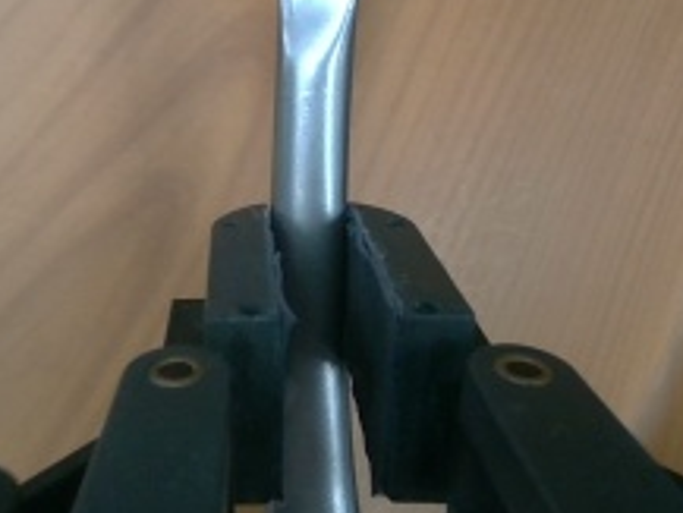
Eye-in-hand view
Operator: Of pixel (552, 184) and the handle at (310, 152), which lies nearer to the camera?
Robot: Comparing pixel (552, 184) and the handle at (310, 152), the smaller distance from the camera belongs to the handle at (310, 152).
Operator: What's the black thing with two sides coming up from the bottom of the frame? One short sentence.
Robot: It's a gripper with two jaws.
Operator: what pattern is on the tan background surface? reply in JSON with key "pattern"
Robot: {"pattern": "wood grain"}
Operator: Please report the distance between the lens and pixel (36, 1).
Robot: Pixel (36, 1) has a depth from the camera of 12.6 centimeters.
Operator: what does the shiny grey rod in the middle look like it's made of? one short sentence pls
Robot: It looks like it's made of metal.
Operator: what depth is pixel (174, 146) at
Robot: From the lens, pixel (174, 146) is about 13.4 centimeters away.
